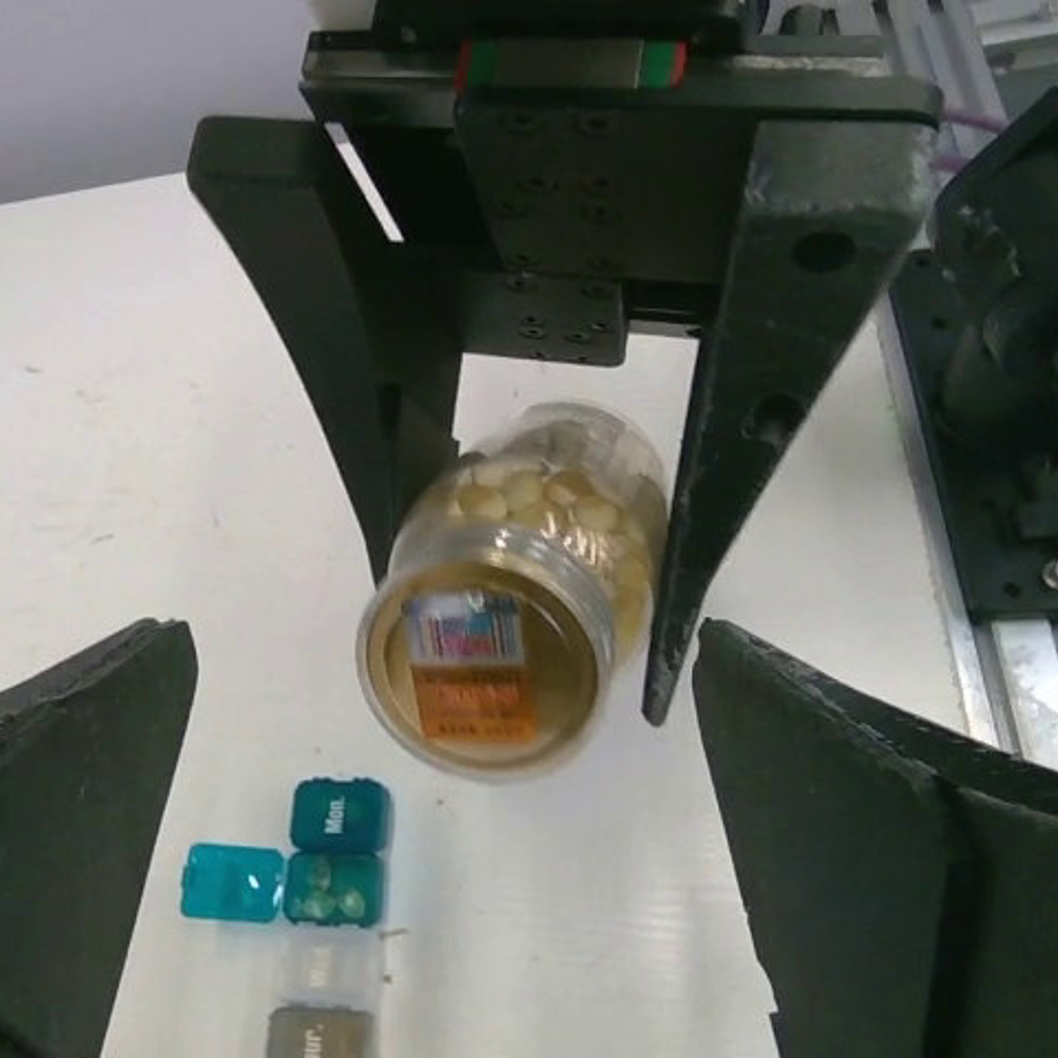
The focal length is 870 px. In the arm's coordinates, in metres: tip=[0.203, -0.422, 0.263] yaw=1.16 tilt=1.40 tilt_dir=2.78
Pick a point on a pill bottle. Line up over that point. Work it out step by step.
Pill bottle: at (508, 611)
Going straight down, the gripper lands at: (578, 867)
Error right in the picture ~ 0.016 m, after correcting for the viewing angle (in raw pixels, the point is left of the landing spot)
Error up in the picture ~ -0.004 m
Picture right, in the arm's axes = (cos(yaw), sin(yaw)) = (cos(1.16), sin(1.16)) = (0.399, 0.917)
Picture up, in the arm's axes = (-sin(yaw), cos(yaw)) = (-0.917, 0.399)
Move = error right * picture right + error up * picture up = 0.016 * (0.399, 0.917) + (-0.004) * (-0.917, 0.399) = (0.010, 0.013) m
Goal = tip + move = (0.203, -0.422) + (0.010, 0.013) = (0.213, -0.409) m
Distance to move = sqrt(0.010**2 + 0.013**2) = 0.016 m
Lined up to begin with (within 0.02 m)? 0.016 < 0.02, so yes
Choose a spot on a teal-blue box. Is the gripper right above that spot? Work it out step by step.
Teal-blue box: at (340, 816)
Going straight down, the gripper lands at: (578, 867)
Error right in the picture ~ -0.094 m
Error up in the picture ~ 0.018 m
Picture right, in the arm's axes = (cos(yaw), sin(yaw)) = (cos(1.16), sin(1.16)) = (0.399, 0.917)
Picture up, in the arm's axes = (-sin(yaw), cos(yaw)) = (-0.917, 0.399)
Move = error right * picture right + error up * picture up = -0.094 * (0.399, 0.917) + 0.018 * (-0.917, 0.399) = (-0.054, -0.079) m
Goal = tip + move = (0.203, -0.422) + (-0.054, -0.079) = (0.149, -0.501) m
Distance to move = sqrt((-0.054)**2 + (-0.079)**2) = 0.096 m
Lined up (within 0.02 m)? 0.096 >= 0.02, so no
